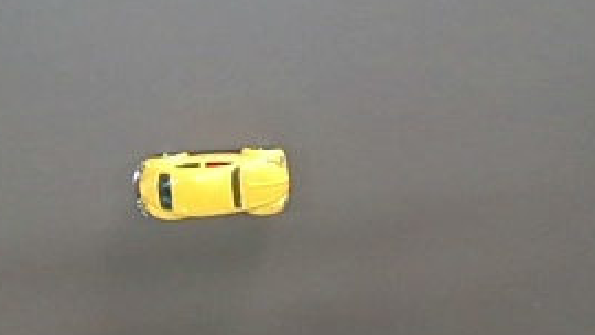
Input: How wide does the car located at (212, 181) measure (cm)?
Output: ~4.5 cm
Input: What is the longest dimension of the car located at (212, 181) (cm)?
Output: ~10.8 cm
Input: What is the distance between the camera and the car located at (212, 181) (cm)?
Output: ~58.9 cm
